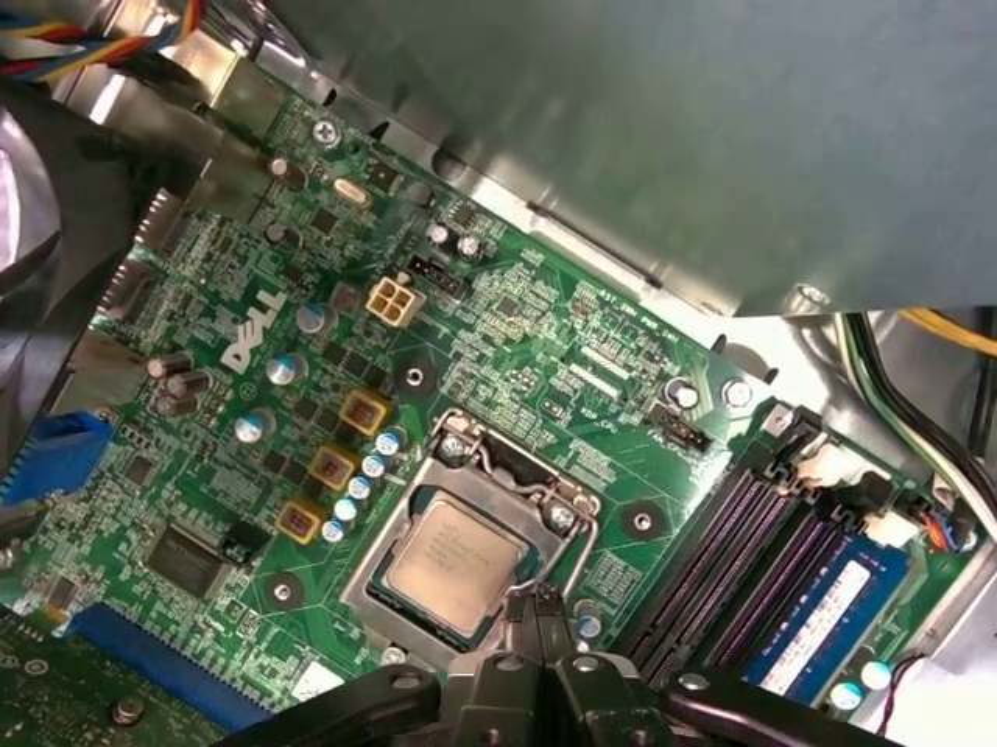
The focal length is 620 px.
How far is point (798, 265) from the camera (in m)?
0.093
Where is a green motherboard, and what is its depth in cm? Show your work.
Position in the image: (521, 343)
Opposite edges: (238, 691), (518, 233)
Size in pixels = √((518 - 238)² + (691 - 233)²) = 537 px
Physical size ≈ 15.9 cm
Distance = focal length × physical size / size in pixels = 620 × 15.9 / 537 = 18.4 cm
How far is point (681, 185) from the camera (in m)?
0.092
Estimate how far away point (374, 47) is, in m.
0.120
